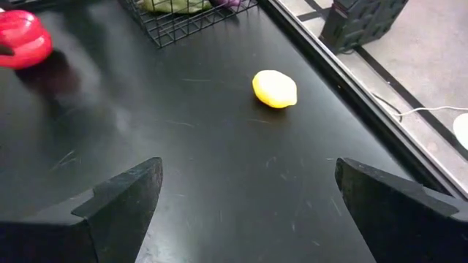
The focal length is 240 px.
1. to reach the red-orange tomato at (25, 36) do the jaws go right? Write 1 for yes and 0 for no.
0
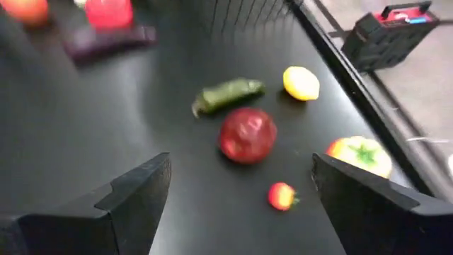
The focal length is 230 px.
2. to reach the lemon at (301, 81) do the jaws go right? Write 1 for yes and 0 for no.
1
